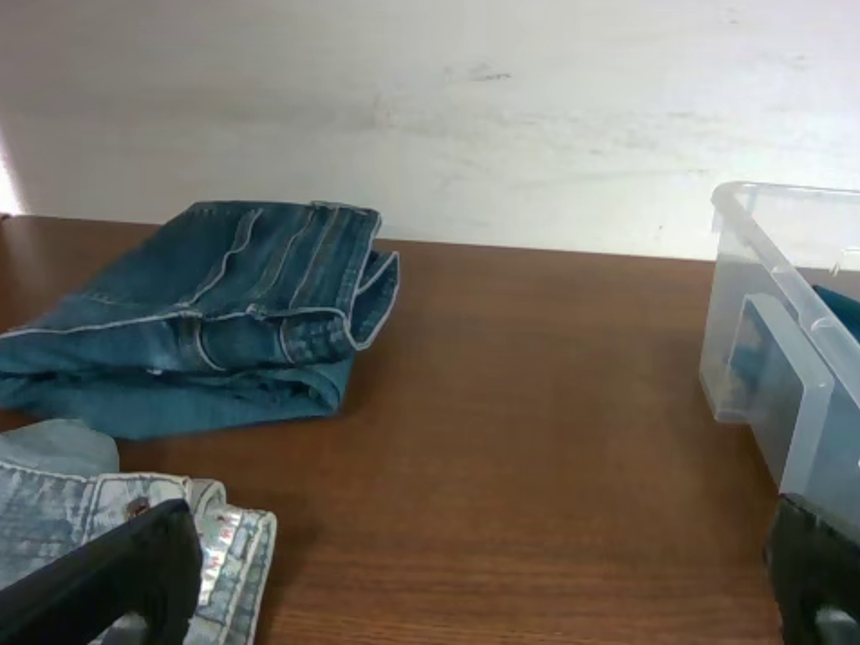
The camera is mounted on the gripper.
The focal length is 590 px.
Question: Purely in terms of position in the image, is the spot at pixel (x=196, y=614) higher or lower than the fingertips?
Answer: In the image, the spot at pixel (x=196, y=614) appears lower than the fingertips.

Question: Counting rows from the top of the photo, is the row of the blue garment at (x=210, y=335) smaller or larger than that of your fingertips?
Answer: The row number is smaller for the blue garment at (x=210, y=335).

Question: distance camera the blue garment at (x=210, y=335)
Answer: Looks like 0.347 m.

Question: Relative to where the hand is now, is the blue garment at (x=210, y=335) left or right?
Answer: Pretty sure it's left.

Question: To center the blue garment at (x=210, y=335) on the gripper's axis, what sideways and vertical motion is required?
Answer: You'd move 0.165 m left and 0.088 m down.

